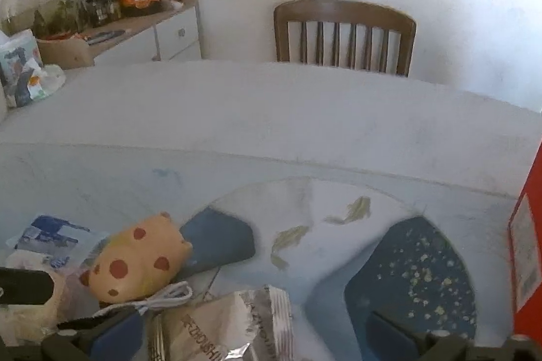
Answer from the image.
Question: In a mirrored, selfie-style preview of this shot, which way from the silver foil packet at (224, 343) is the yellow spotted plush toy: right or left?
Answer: right

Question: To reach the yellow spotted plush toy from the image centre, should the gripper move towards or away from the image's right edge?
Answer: away from

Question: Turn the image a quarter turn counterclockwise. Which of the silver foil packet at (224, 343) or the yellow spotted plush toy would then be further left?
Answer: the yellow spotted plush toy

